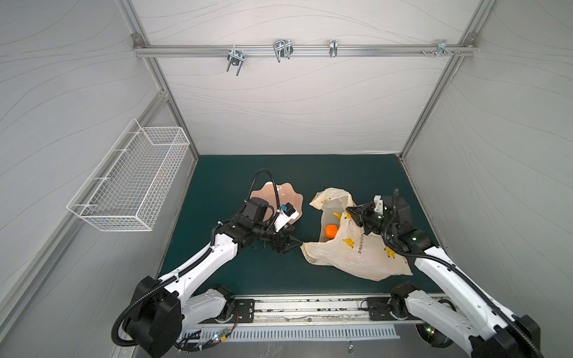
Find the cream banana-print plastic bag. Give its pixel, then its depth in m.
(345, 244), 0.733 m
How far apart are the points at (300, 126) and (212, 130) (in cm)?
46.2
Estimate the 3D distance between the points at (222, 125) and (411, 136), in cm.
99.3
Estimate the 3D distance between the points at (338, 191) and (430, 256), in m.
0.393
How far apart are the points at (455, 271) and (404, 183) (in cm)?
73.8
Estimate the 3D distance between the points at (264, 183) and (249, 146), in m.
0.301
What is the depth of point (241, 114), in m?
1.070
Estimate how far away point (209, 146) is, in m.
1.228
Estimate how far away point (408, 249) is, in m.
0.558
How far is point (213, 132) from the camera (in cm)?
115.3
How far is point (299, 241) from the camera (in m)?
0.728
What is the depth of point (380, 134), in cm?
117.7
